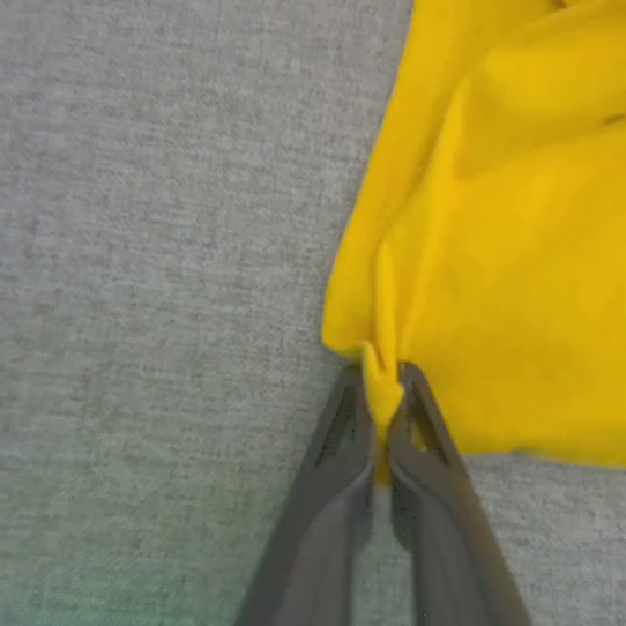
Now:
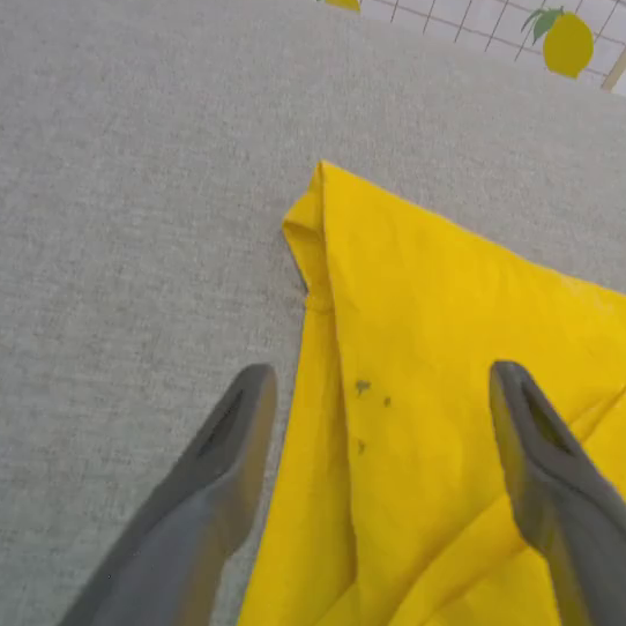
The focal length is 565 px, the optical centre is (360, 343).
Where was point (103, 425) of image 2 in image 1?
[25, 538]
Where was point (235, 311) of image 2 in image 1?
[241, 293]
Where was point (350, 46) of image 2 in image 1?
out of view
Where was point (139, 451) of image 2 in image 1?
[86, 580]
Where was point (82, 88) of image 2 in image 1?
out of view
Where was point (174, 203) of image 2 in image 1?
[132, 60]
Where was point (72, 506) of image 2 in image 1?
out of view
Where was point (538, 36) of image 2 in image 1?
out of view
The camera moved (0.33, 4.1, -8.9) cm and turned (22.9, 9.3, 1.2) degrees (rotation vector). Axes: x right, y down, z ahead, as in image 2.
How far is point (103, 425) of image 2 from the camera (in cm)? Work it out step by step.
Match in image 1: (25, 538)
Lens distortion: small
Corrected for the turn = (25, 538) rotated by (-22.9, -9.3, -1.2) degrees = (-239, 925)
Parallax in y = 925 − 425 = 500 px
Pixels from centre = 925 − 343 = 582 px
Depth = (focal length × move down − pixels from centre × move ahead) / parallax = (565 × 4.1 − 582 × (-8.9)) / 500 = (2316.5 − (-5179.8)) / 500 = 7496.3 / 500 = 15.0 cm
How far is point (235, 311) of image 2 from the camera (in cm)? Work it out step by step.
Match in image 1: (241, 293)
Lens distortion: small
Corrected for the turn = (241, 293) rotated by (-22.9, -9.3, -1.2) degrees = (133, 533)
Parallax in y = 533 − 311 = 222 px
Pixels from centre = 533 − 343 = 190 px
Depth = (focal length × move down − pixels from centre × move ahead) / parallax = (565 × 4.1 − 190 × (-8.9)) / 222 = (2316.5 − (-1691)) / 222 = 4007.5 / 222 = 18.1 cm
